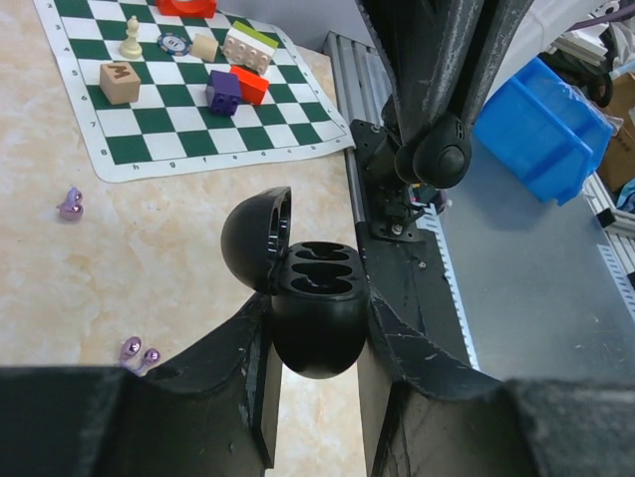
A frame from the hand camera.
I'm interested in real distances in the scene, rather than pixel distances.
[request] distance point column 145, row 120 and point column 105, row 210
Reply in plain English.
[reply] The distance is about 125 millimetres.
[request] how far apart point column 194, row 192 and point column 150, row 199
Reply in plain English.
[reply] 46 millimetres or so.
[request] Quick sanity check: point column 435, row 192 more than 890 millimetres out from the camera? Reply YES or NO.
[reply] NO
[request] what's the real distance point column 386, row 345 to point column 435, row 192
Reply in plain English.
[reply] I'd say 550 millimetres.
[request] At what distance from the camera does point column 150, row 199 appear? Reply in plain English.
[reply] 420 millimetres.
